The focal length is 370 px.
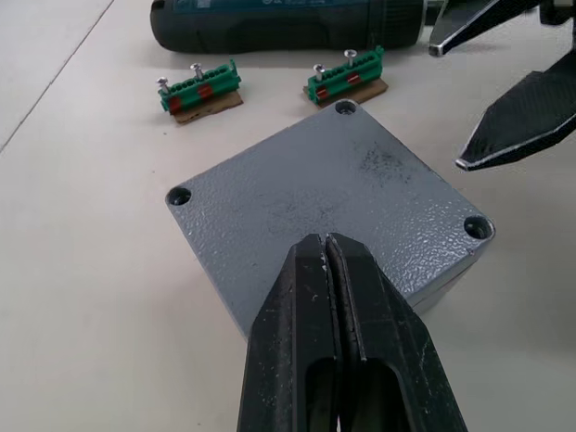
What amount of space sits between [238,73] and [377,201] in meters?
0.155

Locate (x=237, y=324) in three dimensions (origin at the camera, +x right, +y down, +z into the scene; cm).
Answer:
(-1.3, 2.8, 9.6)

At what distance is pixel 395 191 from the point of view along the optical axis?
4.52 inches

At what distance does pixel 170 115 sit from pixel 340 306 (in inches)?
6.85

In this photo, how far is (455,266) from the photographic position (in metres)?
0.101

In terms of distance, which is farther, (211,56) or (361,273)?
(211,56)

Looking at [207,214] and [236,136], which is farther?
[236,136]

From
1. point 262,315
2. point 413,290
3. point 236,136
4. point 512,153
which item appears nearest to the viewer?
point 262,315

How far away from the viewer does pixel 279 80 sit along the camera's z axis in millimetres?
223

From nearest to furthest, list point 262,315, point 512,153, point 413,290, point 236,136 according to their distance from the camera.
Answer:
1. point 262,315
2. point 413,290
3. point 512,153
4. point 236,136

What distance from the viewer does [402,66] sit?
22.5 centimetres

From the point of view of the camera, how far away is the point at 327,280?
7.5 cm

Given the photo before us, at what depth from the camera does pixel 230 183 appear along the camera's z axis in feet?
0.397

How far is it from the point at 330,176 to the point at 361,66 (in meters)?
0.109

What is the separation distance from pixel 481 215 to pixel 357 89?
12.4 cm

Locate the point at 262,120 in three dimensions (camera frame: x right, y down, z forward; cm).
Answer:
(-1.5, -5.4, 20.7)

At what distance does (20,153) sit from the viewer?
207 mm

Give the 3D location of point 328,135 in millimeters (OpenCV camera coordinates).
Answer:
(14, -29, 130)

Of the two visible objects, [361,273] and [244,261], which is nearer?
[361,273]

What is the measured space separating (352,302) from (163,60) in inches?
9.12

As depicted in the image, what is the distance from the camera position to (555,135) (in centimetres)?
11.6

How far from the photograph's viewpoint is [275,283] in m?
0.078

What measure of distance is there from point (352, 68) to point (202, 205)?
130 millimetres
